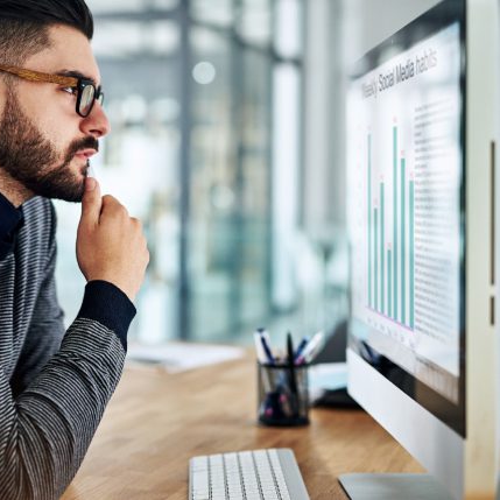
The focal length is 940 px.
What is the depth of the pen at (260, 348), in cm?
170.7
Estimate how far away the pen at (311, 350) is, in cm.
171.7
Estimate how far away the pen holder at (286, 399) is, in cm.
168.6
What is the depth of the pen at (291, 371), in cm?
168.2
